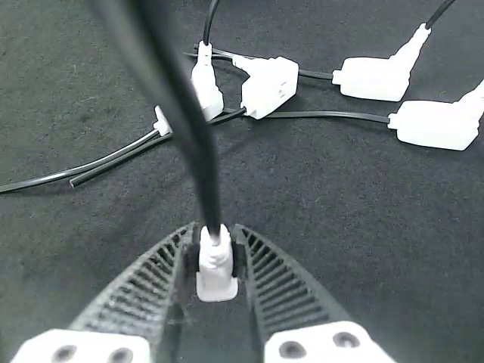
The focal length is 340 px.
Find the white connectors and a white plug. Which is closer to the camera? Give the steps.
White connectors: at (375, 75), depth ≈ 26.4 cm
White plug: at (213, 275), depth ≈ 12.0 cm
Comparison: 12.0 < 26.4
Answer: white plug
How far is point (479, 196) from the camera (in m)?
0.229
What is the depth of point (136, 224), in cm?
23.3
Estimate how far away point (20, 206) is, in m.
0.246
